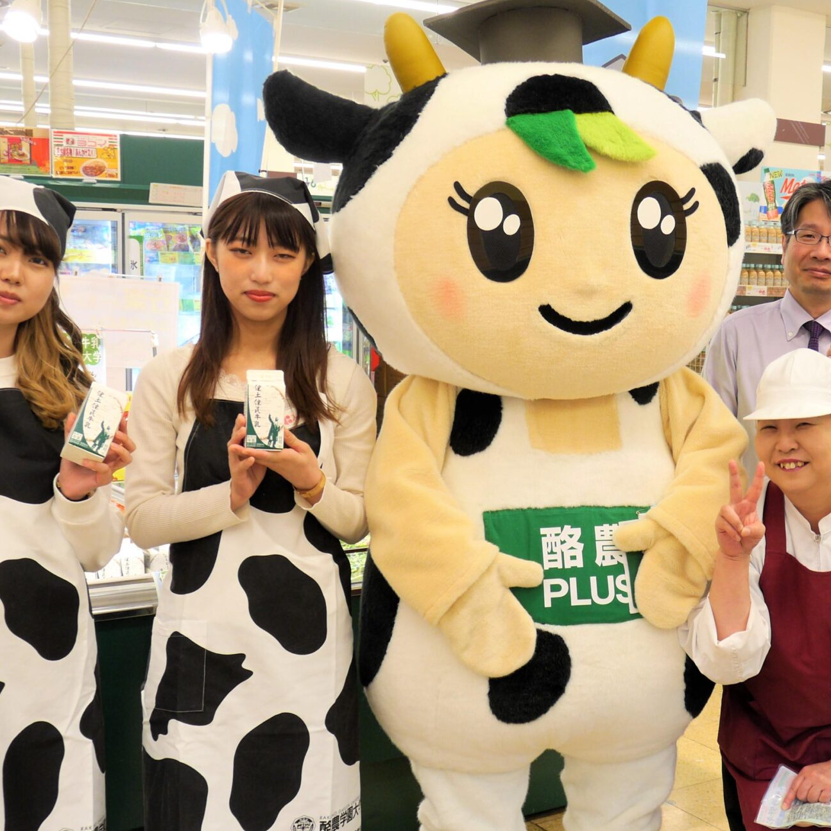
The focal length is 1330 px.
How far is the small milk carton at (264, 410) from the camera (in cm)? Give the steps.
Endpoints: (267, 369), (263, 449)
Actual size ≈ 13.9 cm
Size in pixels = √((267 - 263)² + (449 - 369)²) = 80 px
Depth = focal length × actual size / size in pixels = 1330 × 13.9 / 80 = 231.1 cm
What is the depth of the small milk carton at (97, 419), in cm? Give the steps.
Endpoints: (110, 387), (77, 463)
Actual size ≈ 14.8 cm
Size in pixels = √((110 - 77)² + (463 - 387)²) = 83 px
Depth = focal length × actual size / size in pixels = 1330 × 14.8 / 83 = 237.2 cm
